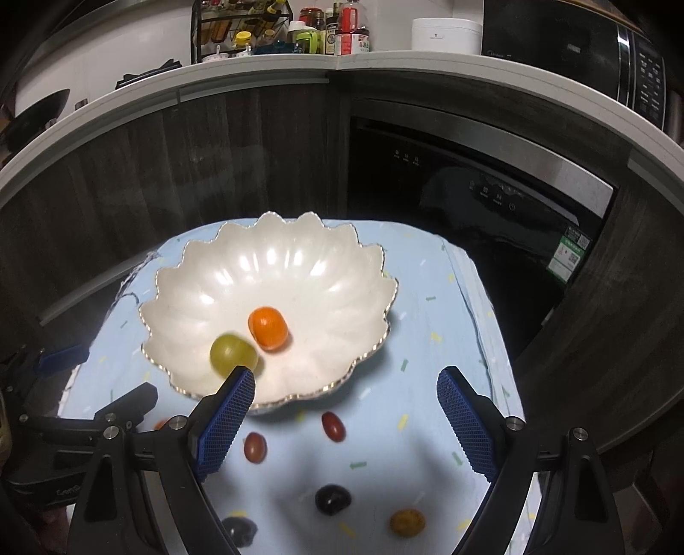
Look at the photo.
### Quick sanity check: point (296, 459) more than 0.1 m out from the camera? (yes/no)
Yes

### From the camera, how far is point (375, 506) in m?
0.165 m

### In this photo, does point (177, 421) lie less than 0.04 m from the point the shot was taken from? (yes/no)
No

### Please tell me the depth of point (324, 292) as seen from the camera. (Unit: m)
0.337 m

